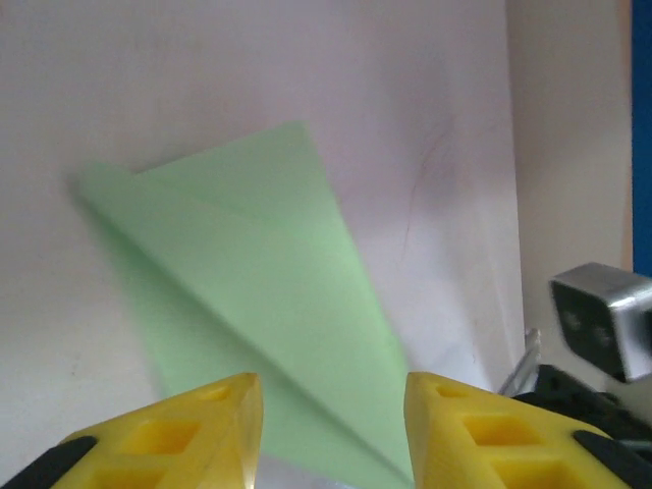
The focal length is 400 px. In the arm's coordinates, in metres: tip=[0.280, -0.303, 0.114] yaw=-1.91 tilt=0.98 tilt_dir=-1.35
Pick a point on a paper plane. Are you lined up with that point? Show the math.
Paper plane: at (265, 295)
Spot straight below the gripper: (131, 337)
Gap right in the picture ≈ 0.070 m
Gap up in the picture ≈ 0.009 m
Picture right, in the arm's axes = (cos(yaw), sin(yaw)) = (cos(-1.91), sin(-1.91)) = (-0.333, -0.943)
Picture up, in the arm's axes = (-sin(yaw), cos(yaw)) = (0.943, -0.333)
Move = gap right × picture right + gap up × picture up = 0.070 × (-0.333, -0.943) + 0.009 × (0.943, -0.333) = (-0.015, -0.069) m
Goal = tip + move = (0.280, -0.303) + (-0.015, -0.069) = (0.265, -0.372) m
Length of the move = √((-0.015)² + (-0.069)²) = 0.071 m
Lined up (within 0.02 m)? 0.071 ≥ 0.02, so no
